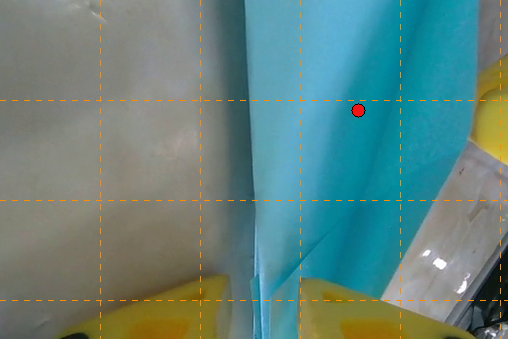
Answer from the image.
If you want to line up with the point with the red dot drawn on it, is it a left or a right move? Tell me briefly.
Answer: Hmm, right.
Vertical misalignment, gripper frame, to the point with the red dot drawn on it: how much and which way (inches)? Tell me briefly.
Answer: 1.4 inches up relative to the gripper axis.
